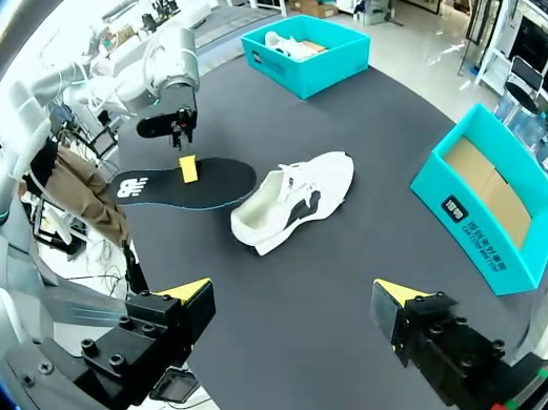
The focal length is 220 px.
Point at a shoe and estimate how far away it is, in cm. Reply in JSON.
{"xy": [300, 193], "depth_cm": 39.6}
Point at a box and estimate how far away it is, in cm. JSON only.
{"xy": [344, 59], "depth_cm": 57.1}
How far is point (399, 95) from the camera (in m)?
0.594
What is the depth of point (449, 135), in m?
0.354
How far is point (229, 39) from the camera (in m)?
1.061
